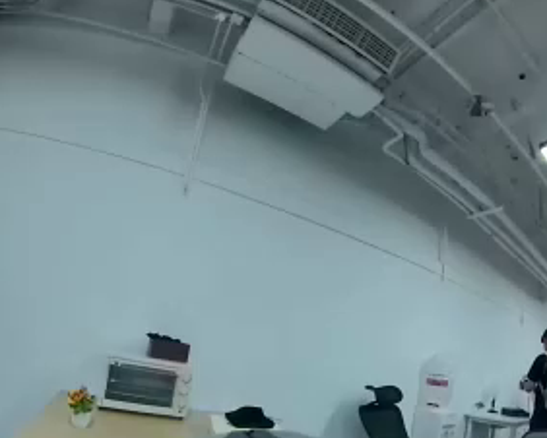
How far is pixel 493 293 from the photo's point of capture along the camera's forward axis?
3.250 meters

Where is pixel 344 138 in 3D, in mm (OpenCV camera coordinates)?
(619, -715, 2626)

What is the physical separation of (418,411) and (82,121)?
3.351 metres

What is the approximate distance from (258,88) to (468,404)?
3618mm

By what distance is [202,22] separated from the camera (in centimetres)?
214.4

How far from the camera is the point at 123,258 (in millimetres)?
1474

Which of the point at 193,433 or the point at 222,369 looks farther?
the point at 222,369

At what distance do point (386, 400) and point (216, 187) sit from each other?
184.3 cm

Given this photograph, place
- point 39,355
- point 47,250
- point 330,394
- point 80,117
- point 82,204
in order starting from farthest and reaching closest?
1. point 330,394
2. point 80,117
3. point 82,204
4. point 47,250
5. point 39,355

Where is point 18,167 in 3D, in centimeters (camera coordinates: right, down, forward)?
(-143.7, -37.8, 136.4)

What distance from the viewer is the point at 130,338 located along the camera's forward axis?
1344 millimetres

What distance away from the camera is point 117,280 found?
1.420 meters

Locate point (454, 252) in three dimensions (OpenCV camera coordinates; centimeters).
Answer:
(197.7, 29.2, 298.4)

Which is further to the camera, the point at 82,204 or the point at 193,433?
the point at 82,204

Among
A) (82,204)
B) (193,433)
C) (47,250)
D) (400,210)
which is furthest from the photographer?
(400,210)

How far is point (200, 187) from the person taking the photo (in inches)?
72.47

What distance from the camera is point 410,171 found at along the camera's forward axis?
2.977m

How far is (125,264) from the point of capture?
57.73 inches

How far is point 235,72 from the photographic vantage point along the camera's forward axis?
1.937m

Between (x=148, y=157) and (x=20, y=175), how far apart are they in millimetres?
767

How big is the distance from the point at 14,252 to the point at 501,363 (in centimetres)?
498.3

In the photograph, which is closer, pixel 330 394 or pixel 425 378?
pixel 330 394

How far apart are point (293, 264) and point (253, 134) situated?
98.6 centimetres
